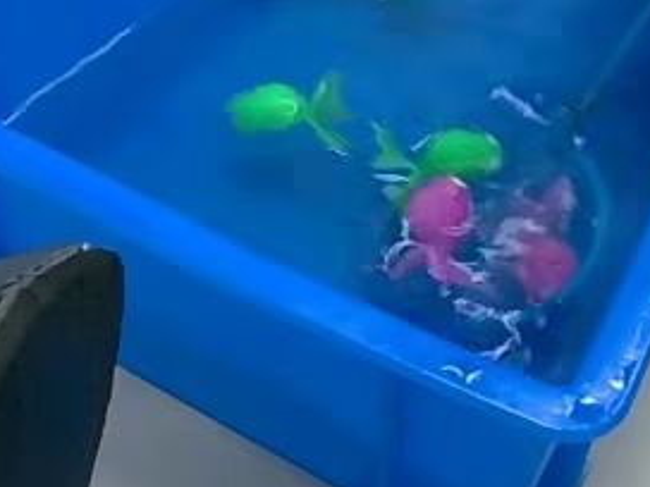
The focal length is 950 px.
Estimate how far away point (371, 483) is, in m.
0.22
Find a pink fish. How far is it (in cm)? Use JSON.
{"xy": [438, 216], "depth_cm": 26.2}
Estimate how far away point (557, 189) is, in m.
0.28
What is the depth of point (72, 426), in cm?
8.4
